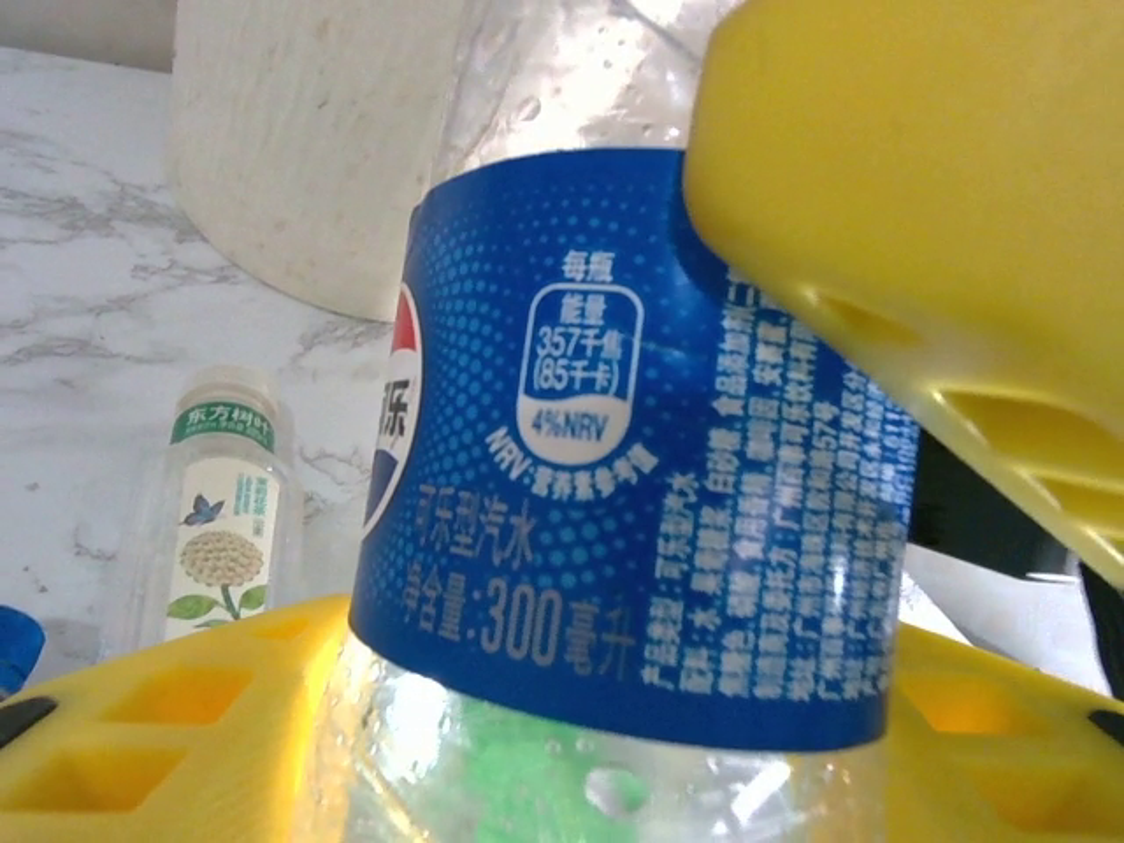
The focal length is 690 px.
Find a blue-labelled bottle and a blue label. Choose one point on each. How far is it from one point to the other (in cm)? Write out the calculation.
Blue-labelled bottle: pixel (626, 598), depth ≈ 5.4 cm
Blue label: pixel (638, 513), depth ≈ 5.4 cm
Gap in the image plane ≈ 0.7 cm
Depth gap = 5.4 − 5.4 = 0.0 cm
Distance = √(gap in the image plane² + depth gap²) = √(0.7² + 0.0²) = 0.7 cm
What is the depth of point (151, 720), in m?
0.072
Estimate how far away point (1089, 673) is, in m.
0.563
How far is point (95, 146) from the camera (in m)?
0.398
